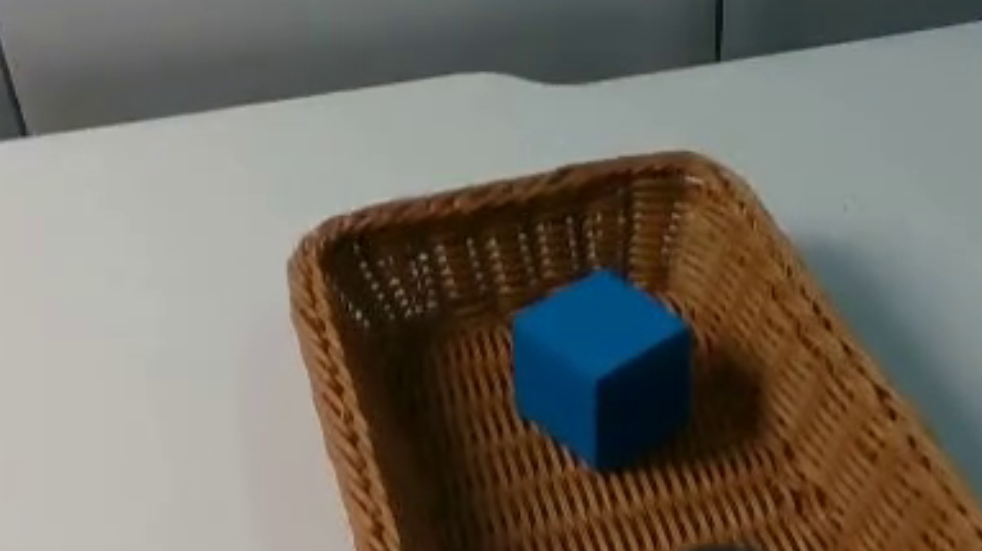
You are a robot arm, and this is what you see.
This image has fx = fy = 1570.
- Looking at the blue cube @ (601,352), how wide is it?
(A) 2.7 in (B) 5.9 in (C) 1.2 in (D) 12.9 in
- A
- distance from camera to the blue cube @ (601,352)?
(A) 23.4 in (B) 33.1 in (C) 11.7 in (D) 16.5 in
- A
